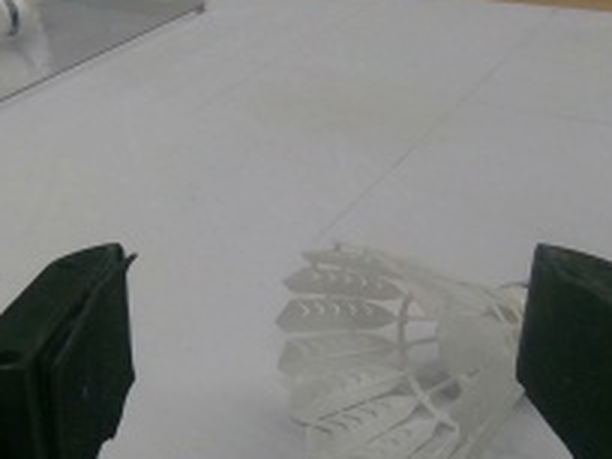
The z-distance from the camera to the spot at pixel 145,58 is 16.1 inches.
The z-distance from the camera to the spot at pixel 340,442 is 6.6 inches.
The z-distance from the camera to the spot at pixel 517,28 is 15.9 inches.
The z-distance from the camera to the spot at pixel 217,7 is 19.2 inches.
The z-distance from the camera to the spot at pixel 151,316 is 8.4 inches.
